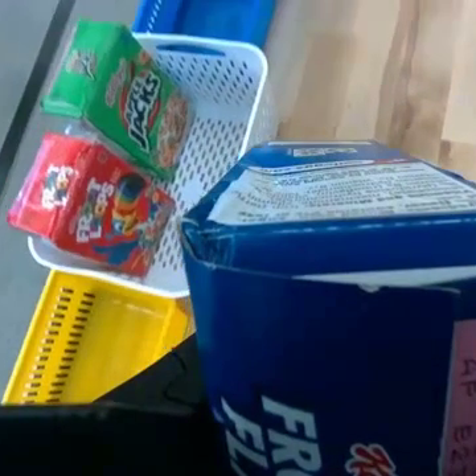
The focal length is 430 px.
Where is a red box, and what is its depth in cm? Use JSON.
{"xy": [90, 205], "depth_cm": 28.6}
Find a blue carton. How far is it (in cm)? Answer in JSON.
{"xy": [366, 262], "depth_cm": 4.6}
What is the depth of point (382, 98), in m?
0.378
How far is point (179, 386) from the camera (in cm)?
6.3
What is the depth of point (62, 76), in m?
0.288
